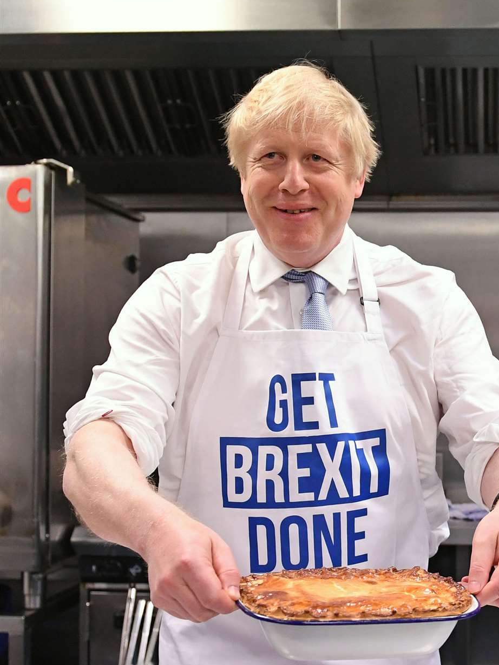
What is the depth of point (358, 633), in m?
1.074
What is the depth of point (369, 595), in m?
1.114
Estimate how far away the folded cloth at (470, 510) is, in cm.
281.4
